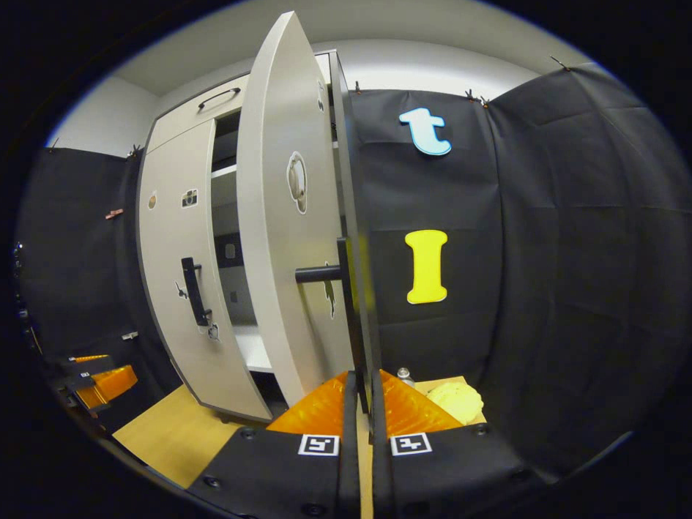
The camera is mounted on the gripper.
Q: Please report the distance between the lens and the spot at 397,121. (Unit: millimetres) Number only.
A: 738
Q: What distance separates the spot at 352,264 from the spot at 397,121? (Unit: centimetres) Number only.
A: 88.1
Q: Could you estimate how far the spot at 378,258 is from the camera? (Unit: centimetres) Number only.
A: 77.2
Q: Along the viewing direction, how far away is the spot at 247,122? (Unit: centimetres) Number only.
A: 9.4
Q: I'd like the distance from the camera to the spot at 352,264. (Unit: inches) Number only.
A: 5.0
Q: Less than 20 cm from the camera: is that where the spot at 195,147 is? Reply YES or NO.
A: NO
